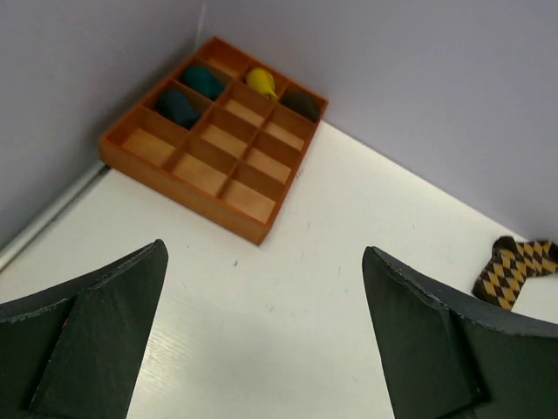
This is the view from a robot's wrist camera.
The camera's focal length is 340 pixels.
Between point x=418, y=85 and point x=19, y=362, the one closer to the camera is point x=19, y=362.
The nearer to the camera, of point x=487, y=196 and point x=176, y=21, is point x=176, y=21.
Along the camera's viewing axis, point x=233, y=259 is 48.3 centimetres out.
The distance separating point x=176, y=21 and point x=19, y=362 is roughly 62.5 centimetres.
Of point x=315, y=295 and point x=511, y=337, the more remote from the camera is point x=315, y=295.
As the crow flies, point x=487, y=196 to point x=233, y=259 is 56.9 centimetres.
